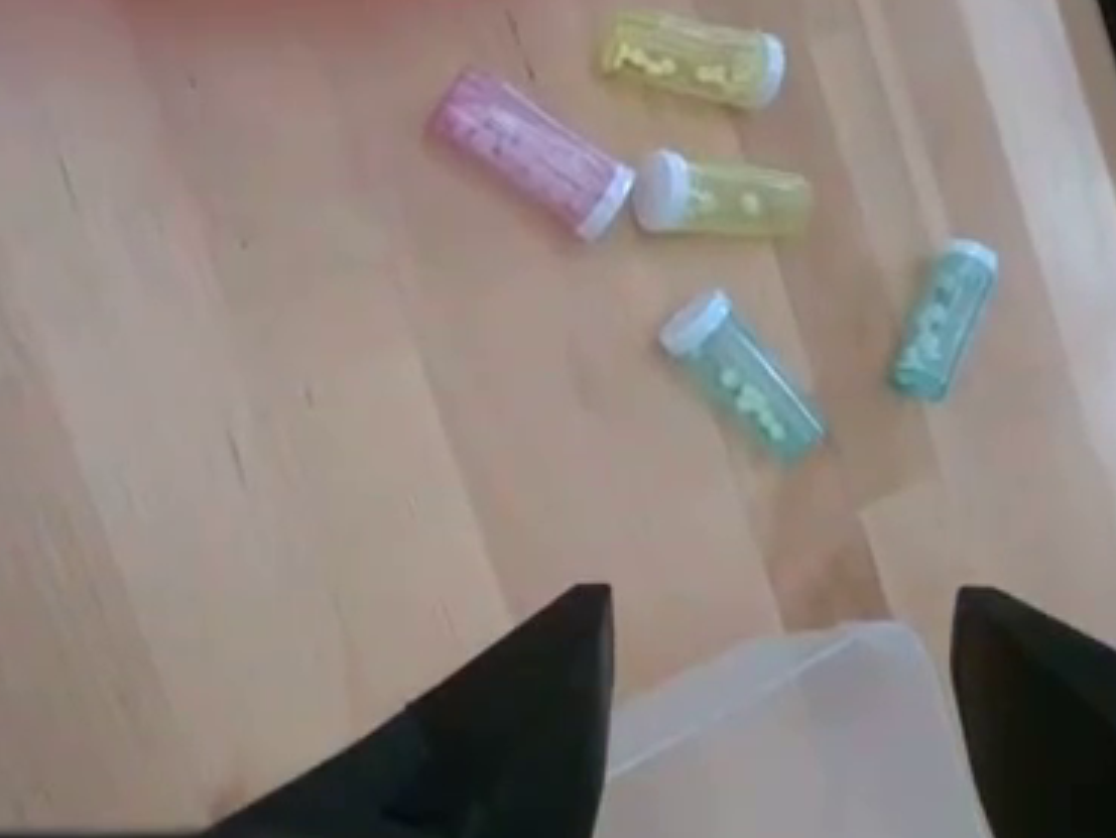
If I'm facing the camera, should I look to my left or right of the pink vial to find the white cap near (697, 319)?
(A) right (B) left
Answer: B
To approach the white cap near (697, 319) from the side facing the pink vial, do I come in from the right or left, in the camera view?
(A) right (B) left
Answer: B
If you counted objects on each side of the photo's vertical midline, which side's count, right or left, would leave out the bottle near (739, 376)?
(A) left (B) right
Answer: A
